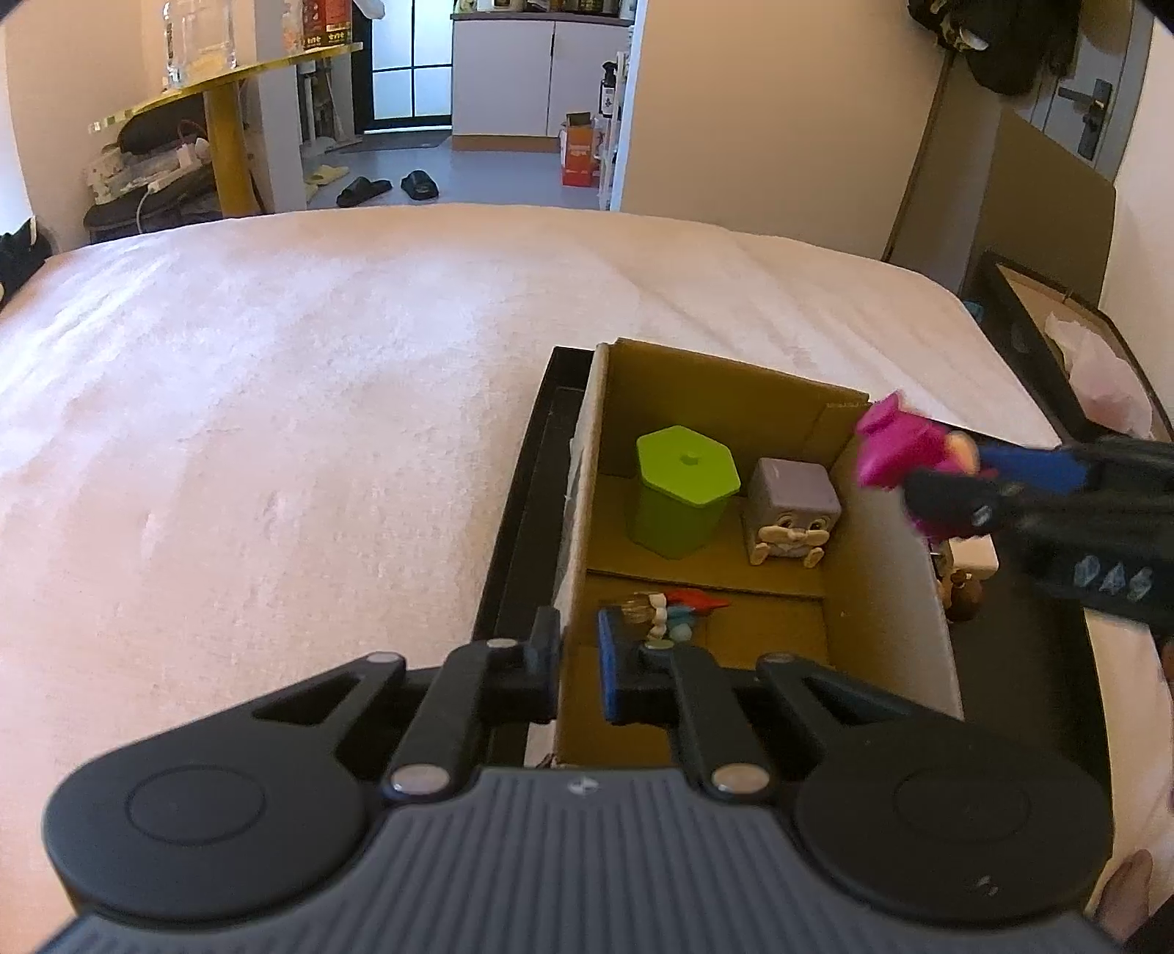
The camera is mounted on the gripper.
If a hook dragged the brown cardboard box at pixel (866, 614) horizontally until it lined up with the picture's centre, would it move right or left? Left.
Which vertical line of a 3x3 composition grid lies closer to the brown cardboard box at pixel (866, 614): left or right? Right.
